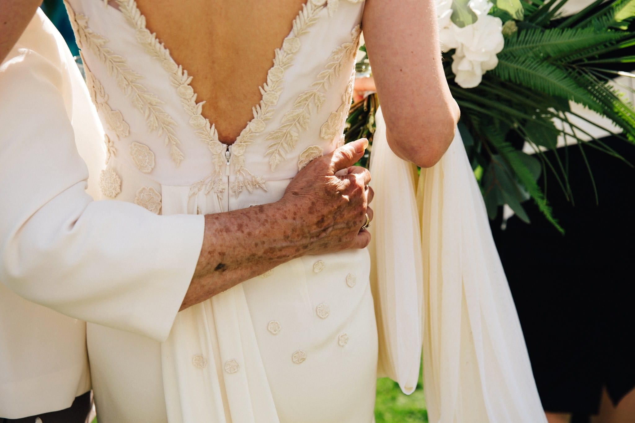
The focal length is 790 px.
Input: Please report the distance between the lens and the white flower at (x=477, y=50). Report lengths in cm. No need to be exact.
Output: Around 114 cm.
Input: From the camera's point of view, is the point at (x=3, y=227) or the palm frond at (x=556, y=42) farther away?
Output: The palm frond at (x=556, y=42) is deeper.
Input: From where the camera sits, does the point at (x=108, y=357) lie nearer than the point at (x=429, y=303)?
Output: yes
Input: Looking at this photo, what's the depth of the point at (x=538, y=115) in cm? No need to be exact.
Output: 123 cm or so.
